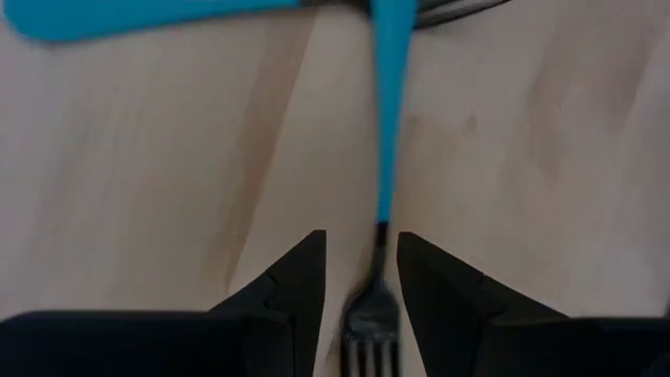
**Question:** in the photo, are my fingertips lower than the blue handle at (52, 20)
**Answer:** yes

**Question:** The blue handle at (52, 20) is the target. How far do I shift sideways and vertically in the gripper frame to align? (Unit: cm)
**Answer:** left: 10.6; up: 7.1

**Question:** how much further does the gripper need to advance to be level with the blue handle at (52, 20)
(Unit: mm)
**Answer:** 29

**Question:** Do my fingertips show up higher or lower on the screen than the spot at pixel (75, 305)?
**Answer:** higher

